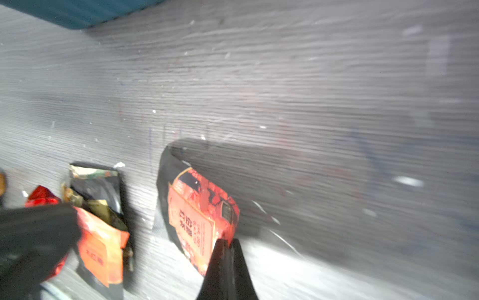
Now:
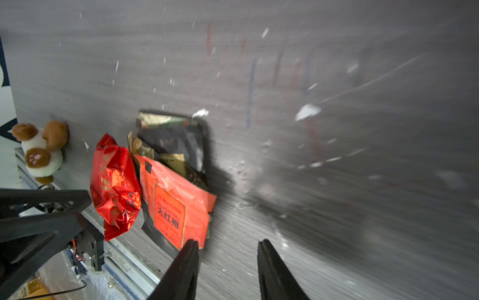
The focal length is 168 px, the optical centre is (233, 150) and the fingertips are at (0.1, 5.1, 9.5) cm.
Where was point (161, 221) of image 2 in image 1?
[90, 261]
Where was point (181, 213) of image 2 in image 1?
[104, 252]
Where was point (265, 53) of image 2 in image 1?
[156, 124]
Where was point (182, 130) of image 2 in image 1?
[103, 180]
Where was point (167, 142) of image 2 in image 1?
[93, 190]
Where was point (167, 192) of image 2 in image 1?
[91, 234]
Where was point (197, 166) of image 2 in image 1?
[116, 209]
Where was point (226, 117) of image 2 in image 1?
[136, 168]
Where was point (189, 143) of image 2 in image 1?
[109, 191]
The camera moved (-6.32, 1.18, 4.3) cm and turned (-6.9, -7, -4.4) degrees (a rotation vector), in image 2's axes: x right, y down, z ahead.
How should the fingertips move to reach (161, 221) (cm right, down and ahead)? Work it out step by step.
Match in image 1: (90, 261)
Lens distortion: small
With the camera's turn undone = (90, 261) rotated by (6.9, 7, 4.4) degrees = (123, 217)
Shift in x = 123 − 161 = -38 px
Pixels from centre = 123 − 233 = -110 px
Depth = (focal length × move right − pixels from centre × move ahead) / shift = (168 × (-6.32) − (-110) × 4.3) / (-38) = (-1061.76 − (-473)) / (-38) = -588.76 / (-38) = 15.5 cm
Right of the camera ≈ -6.6 cm
Down from the camera ≈ 6.0 cm
Offset = (right, down, depth) − fingertips = (-6.6, 6.0, 15.5) − (0.1, 5.1, 9.5) = (-6.7, 0.9, 6.0) cm
Between the fingers? no
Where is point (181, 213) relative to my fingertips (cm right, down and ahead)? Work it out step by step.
Match in image 1: (104, 252)
Lens distortion: small
With the camera's turn undone = (104, 252) rotated by (6.9, 7, 4.4) degrees = (134, 212)
Shift in x = 134 − 181 = -47 px
Pixels from centre = 134 − 233 = -99 px
Depth = (focal length × move right − pixels from centre × move ahead) / shift = (168 × (-6.32) − (-99) × 4.3) / (-47) = (-1061.76 − (-425.7)) / (-47) = -636.06 / (-47) = 13.5 cm
Right of the camera ≈ -4.1 cm
Down from the camera ≈ 4.7 cm
Offset = (right, down, depth) − fingertips = (-4.1, 4.7, 13.5) − (0.1, 5.1, 9.5) = (-4.2, -0.4, 4.0) cm
Between the fingers? no
